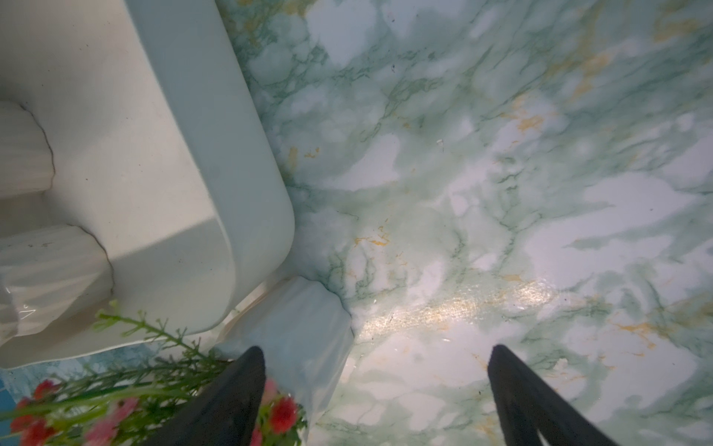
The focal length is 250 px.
Next target the orange-flowered potted gypsophila at pixel column 110, row 407: what gripper-frame move gets the fingertips there in m? Just the number. Count left and up and forward as positive.
=> 0.101, -0.016, -0.008
